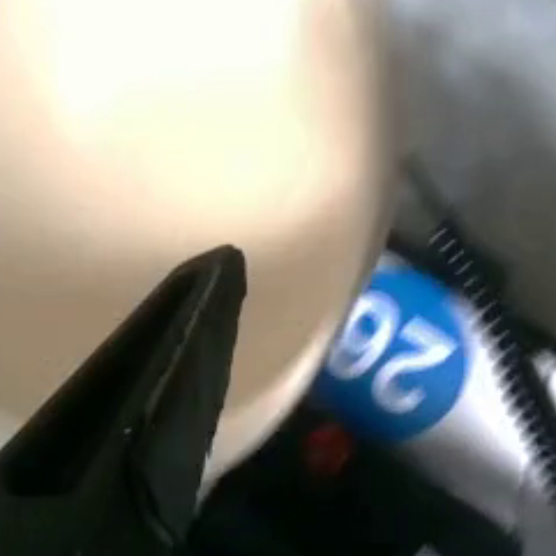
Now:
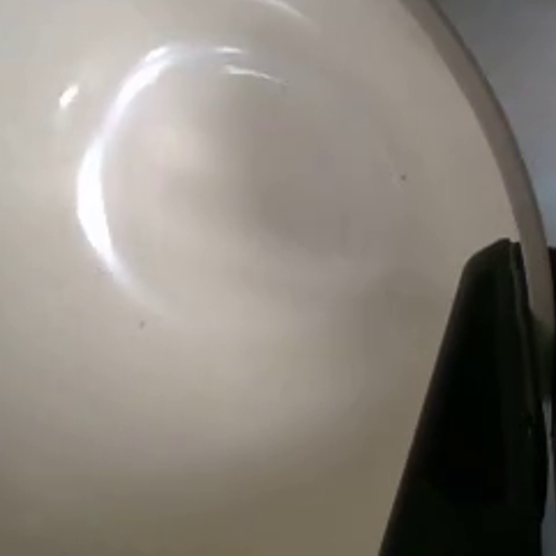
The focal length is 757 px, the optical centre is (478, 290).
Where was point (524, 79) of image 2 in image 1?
out of view
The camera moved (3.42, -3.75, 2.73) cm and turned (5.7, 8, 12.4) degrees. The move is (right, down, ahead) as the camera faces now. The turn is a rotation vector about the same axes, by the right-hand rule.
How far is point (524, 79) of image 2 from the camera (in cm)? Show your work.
Match in image 1: out of view, so can't triangulate
Estimated depth: about 47.4 cm
